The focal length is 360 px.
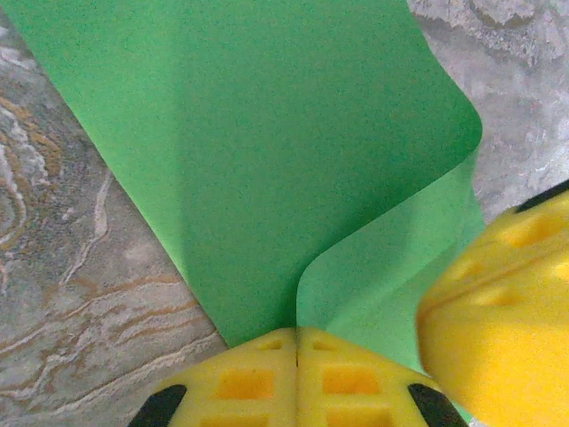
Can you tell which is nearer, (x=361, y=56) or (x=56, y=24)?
(x=56, y=24)

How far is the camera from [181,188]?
79mm

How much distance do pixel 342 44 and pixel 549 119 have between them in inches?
4.36

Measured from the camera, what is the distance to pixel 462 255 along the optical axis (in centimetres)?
7.4

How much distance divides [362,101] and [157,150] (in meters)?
0.06

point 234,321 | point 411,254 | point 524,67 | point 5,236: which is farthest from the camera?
point 524,67

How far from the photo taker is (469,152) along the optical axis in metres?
0.12

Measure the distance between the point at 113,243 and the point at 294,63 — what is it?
2.39 inches

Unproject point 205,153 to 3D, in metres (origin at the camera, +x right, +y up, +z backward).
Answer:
(-0.018, 0.014, -0.081)

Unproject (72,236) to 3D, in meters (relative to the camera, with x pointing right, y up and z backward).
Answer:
(-0.042, -0.004, -0.070)

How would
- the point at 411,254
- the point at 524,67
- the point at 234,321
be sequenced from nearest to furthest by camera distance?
the point at 234,321
the point at 411,254
the point at 524,67

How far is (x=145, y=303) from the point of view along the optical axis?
7.7 centimetres

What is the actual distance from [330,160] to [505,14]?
0.10 metres

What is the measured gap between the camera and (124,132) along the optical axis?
0.241 ft

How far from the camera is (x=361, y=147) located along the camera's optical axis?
0.332 ft

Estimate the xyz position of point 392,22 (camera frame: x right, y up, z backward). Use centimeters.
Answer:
(3.2, 5.7, -10.4)

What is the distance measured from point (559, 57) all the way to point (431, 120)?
0.09 meters

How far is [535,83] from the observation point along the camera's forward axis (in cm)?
14.3

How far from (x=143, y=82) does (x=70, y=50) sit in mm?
14

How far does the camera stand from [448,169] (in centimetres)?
11.8

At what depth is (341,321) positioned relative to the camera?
99 mm

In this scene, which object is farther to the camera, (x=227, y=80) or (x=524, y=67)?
(x=524, y=67)

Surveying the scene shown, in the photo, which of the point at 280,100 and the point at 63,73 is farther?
the point at 280,100
